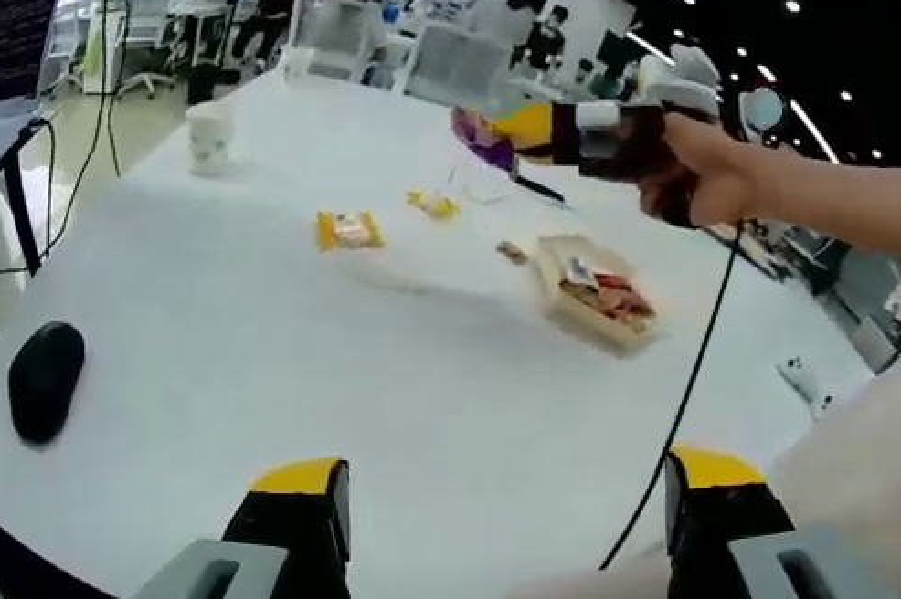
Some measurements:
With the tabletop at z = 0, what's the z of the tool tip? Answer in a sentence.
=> I'd estimate 14.9 centimeters.
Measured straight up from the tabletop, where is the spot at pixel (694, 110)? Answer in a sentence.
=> It's 27.6 centimeters up.
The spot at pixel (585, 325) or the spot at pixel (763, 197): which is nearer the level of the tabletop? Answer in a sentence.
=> The spot at pixel (585, 325) is lower.
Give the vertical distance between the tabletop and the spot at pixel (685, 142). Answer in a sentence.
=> It's 24.9 centimeters up.
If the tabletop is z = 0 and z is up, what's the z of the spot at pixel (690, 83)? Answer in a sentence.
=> It's 29.6 centimeters up.
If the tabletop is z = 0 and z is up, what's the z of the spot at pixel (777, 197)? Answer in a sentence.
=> It's 25.6 centimeters up.
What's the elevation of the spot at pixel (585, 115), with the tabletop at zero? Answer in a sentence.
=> It's 22.8 centimeters up.
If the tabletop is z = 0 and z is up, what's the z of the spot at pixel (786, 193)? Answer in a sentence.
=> It's 26.4 centimeters up.
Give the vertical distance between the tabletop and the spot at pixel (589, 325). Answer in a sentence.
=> It's 0.0 centimeters up.
